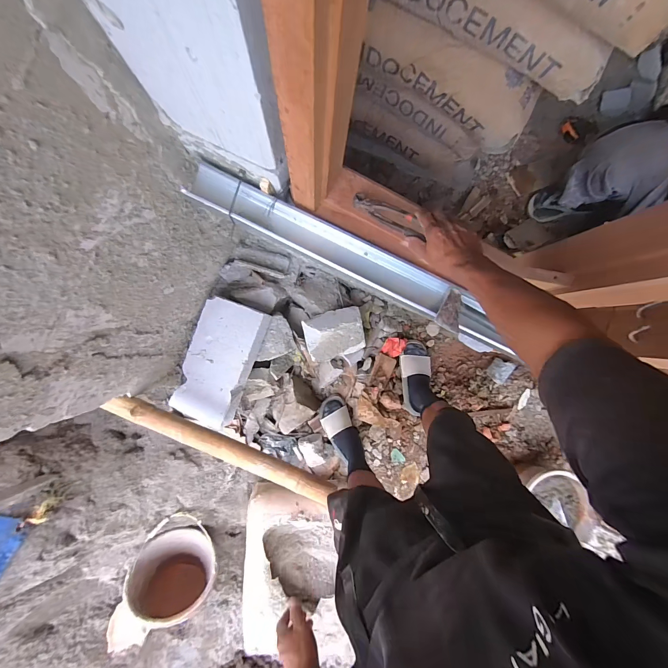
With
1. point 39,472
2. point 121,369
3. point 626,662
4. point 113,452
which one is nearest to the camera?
point 626,662

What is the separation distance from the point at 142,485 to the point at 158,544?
0.279m

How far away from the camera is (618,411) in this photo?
0.224m

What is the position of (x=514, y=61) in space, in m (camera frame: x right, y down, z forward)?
(0.350, -0.530, 0.611)

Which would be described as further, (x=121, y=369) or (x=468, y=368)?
(x=468, y=368)

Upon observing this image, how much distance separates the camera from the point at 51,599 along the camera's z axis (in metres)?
1.021

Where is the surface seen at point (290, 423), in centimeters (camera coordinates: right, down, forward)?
(-15.0, 31.2, 109.6)

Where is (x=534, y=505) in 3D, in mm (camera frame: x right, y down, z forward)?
(337, 287, 528)

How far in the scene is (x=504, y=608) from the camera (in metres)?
0.258

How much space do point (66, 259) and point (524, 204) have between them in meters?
1.322

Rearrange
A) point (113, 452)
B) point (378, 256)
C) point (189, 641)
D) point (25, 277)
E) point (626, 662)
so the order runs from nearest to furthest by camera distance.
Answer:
point (626, 662), point (25, 277), point (378, 256), point (113, 452), point (189, 641)

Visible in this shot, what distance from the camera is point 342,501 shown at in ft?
2.500

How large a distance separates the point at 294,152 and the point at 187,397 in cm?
84.7

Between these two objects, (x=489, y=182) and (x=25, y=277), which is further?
(x=489, y=182)

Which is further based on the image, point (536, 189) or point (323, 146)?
point (536, 189)

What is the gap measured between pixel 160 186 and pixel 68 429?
2.821 ft

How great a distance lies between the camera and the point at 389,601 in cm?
46.8

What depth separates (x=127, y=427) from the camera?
3.474ft

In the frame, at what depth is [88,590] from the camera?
3.700ft

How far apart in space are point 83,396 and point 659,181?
147.8 cm

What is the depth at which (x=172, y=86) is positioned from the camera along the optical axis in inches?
16.37

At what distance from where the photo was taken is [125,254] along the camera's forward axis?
59.5 cm

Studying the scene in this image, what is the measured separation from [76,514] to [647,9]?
5.242 ft
